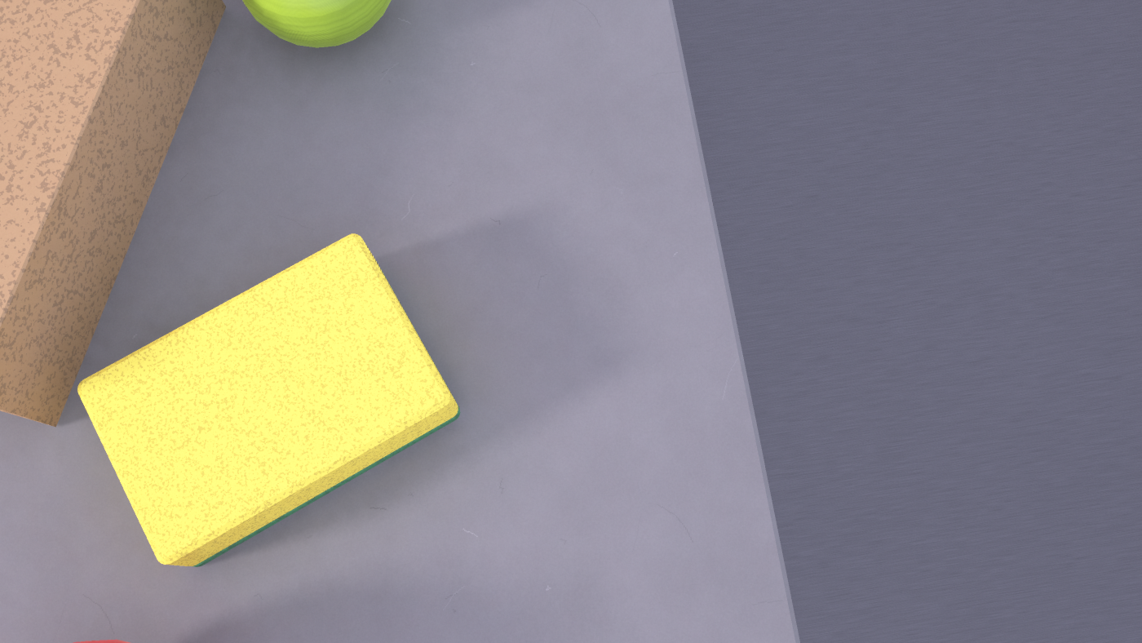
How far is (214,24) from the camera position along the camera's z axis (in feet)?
1.455

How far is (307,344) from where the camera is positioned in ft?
1.244

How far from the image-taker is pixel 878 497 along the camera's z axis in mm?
1052

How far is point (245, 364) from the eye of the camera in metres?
0.378

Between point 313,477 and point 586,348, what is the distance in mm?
113

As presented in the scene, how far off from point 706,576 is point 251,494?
0.164 m

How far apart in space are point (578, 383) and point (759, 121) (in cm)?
80.7

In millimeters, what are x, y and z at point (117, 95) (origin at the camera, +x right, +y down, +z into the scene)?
(-164, -82, 387)

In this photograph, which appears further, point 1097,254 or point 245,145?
point 1097,254

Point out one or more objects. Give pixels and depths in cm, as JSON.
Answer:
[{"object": "sponge", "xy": [266, 404], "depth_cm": 37.4}]

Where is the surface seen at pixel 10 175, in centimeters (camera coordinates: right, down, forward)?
(-19.3, -5.0, 36.8)

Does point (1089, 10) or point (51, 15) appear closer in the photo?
point (51, 15)

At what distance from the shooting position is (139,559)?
0.394 metres

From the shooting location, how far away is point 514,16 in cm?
44.8

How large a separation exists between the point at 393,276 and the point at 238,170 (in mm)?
78

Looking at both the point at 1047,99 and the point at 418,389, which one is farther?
the point at 1047,99

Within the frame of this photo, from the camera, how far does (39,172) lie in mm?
368

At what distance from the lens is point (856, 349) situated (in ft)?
3.573
